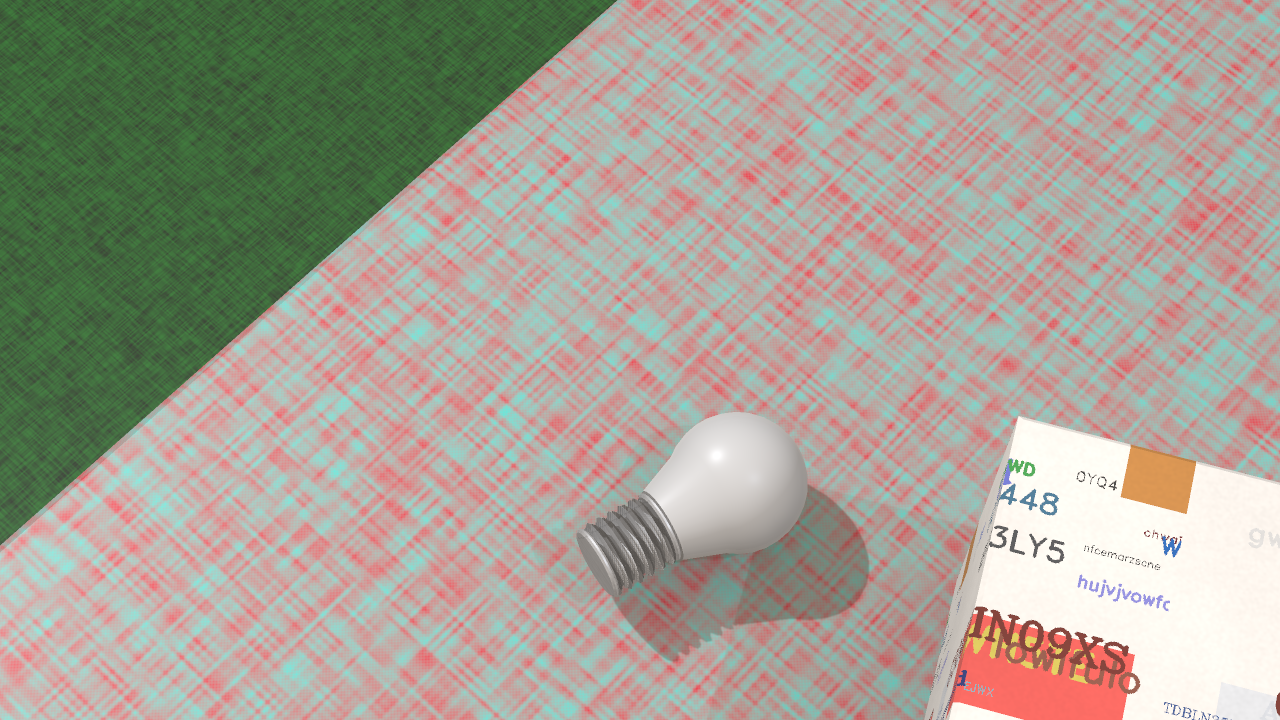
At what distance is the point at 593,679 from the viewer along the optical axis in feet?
1.364

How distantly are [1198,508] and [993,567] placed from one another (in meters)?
0.033

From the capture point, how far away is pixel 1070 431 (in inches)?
14.17

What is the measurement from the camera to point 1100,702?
340 millimetres

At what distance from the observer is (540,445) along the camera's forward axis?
436mm

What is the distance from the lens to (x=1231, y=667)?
34.3 cm

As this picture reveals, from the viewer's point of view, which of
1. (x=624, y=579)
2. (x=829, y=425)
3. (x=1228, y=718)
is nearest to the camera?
(x=1228, y=718)

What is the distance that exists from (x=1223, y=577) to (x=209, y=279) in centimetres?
107.9

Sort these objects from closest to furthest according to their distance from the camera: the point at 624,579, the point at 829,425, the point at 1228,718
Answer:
the point at 1228,718 → the point at 624,579 → the point at 829,425

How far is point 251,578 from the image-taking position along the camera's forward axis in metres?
0.423

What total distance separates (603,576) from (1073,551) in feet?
0.307

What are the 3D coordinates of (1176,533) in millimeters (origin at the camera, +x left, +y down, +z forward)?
(-81, 26, 353)

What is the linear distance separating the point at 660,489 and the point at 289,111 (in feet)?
3.442

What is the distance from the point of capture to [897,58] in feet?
1.562

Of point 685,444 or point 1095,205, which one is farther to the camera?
point 1095,205

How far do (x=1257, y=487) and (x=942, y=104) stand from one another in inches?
5.48

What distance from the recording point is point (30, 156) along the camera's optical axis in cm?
140.6

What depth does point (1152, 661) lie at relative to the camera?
1.127ft

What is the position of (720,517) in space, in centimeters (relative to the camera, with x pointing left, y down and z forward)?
(-1.4, 2.7, 40.8)

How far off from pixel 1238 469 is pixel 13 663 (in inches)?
8.91

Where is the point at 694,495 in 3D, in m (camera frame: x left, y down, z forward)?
(-0.010, 0.024, 0.408)
